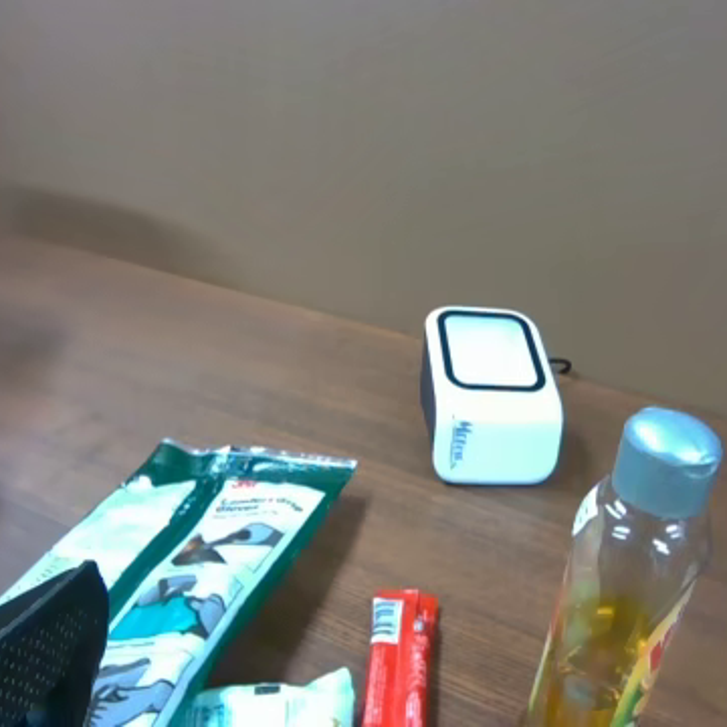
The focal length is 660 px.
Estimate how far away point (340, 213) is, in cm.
67.2
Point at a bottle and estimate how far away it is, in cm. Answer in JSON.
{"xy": [639, 556], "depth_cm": 20.8}
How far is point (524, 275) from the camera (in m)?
0.623
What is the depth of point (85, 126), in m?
0.757
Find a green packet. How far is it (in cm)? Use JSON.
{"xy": [194, 538], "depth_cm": 33.9}
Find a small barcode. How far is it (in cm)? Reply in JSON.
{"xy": [386, 608], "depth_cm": 32.9}
